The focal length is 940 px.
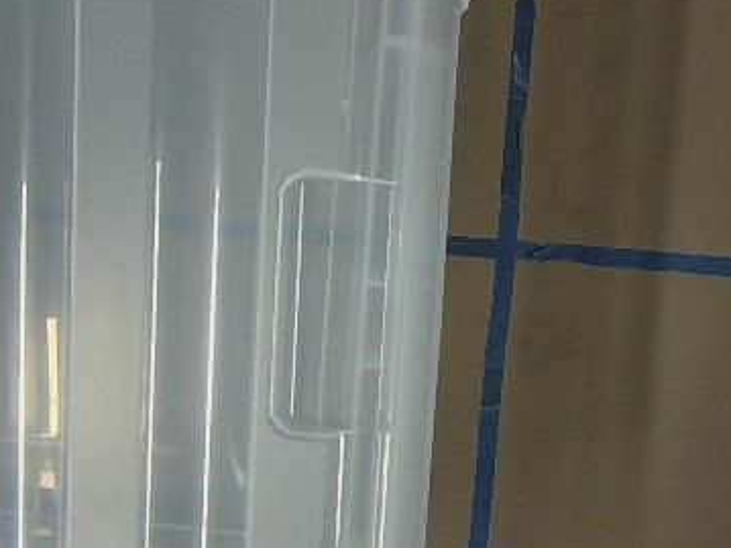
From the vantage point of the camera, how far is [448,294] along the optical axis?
1.599ft

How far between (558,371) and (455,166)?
120mm

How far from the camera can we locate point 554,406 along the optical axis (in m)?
0.489

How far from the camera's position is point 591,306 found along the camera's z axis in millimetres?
478

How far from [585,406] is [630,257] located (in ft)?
0.268

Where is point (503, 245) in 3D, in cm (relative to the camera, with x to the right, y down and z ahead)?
(7.1, -1.5, 47.8)

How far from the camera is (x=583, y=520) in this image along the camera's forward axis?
1.630 feet

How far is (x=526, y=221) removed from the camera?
47.5 centimetres

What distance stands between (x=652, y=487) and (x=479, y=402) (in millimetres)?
103

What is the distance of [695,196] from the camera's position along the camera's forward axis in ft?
1.522

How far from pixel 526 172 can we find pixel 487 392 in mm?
117

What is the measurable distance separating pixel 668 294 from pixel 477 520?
0.515 ft

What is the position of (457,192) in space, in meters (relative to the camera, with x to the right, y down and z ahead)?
(0.047, -0.042, 0.477)

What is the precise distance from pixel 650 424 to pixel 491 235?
131 mm

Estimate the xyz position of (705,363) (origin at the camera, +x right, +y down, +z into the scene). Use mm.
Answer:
(177, 47, 477)

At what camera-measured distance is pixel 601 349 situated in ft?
1.579

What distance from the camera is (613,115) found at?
18.18 inches

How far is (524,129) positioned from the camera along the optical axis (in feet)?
1.534
